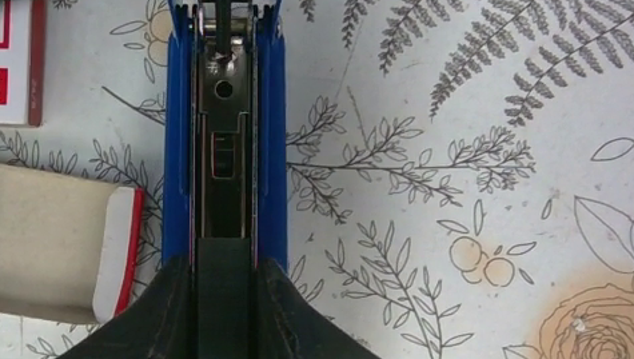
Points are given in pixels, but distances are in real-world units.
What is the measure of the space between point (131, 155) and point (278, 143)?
49mm

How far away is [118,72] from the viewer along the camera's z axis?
0.159 m

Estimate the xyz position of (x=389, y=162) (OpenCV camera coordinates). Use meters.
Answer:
(0.019, -0.005, 0.166)

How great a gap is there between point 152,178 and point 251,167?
0.138ft

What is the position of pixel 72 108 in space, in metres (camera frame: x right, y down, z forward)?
(-0.070, -0.020, 0.157)

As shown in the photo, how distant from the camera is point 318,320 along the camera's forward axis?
100mm

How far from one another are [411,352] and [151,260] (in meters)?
0.077

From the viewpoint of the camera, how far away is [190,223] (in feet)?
0.432

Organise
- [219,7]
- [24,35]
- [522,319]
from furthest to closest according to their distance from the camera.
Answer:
1. [522,319]
2. [24,35]
3. [219,7]

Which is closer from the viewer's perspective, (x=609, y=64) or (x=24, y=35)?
(x=24, y=35)

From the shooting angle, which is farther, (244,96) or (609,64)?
(609,64)

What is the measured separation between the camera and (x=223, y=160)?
5.09 inches

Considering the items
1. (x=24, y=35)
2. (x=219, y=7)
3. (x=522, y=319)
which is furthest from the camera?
(x=522, y=319)

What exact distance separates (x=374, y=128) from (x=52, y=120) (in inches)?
3.59

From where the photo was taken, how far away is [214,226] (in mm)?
131

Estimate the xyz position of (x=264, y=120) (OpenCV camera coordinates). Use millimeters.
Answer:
(-12, -13, 132)

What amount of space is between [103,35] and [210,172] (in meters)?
0.061

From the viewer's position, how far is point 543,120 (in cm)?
17.2

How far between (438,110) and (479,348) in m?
0.067

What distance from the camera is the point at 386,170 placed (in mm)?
166

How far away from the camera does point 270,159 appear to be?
0.441 feet

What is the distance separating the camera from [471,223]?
0.552ft
